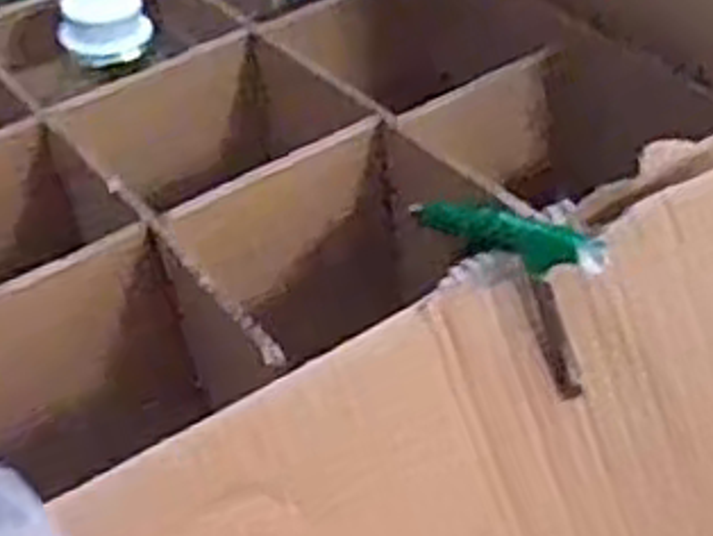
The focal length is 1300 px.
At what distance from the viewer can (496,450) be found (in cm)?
49.2

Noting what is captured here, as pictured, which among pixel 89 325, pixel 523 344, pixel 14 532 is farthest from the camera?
pixel 89 325

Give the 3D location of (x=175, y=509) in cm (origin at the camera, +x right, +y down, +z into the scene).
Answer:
(-6.0, 8.1, 43.5)

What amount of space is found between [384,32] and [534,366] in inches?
9.86

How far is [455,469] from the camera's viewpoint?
48.7cm

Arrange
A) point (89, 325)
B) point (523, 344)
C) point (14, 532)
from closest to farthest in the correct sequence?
point (14, 532) → point (523, 344) → point (89, 325)

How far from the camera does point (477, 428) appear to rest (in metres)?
0.489

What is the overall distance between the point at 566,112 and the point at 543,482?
188 millimetres

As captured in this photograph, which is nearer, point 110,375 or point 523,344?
point 523,344

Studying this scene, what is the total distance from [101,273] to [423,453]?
0.154m

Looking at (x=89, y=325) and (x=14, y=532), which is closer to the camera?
(x=14, y=532)

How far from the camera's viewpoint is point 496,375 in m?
0.489

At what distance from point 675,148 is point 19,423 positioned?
28.5 cm

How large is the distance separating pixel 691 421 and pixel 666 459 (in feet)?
0.062

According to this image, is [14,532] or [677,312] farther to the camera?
[677,312]

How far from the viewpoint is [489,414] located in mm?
489

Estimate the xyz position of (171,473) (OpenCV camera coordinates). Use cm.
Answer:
(-6.1, 6.9, 43.5)

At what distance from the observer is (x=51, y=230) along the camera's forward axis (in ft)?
2.081

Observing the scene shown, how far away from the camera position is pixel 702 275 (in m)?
0.507

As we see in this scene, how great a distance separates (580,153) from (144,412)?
0.751ft

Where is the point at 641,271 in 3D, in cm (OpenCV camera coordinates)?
(11.2, 0.1, 50.1)

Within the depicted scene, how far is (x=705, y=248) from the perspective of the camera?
1.655ft

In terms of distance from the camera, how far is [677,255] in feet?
1.651
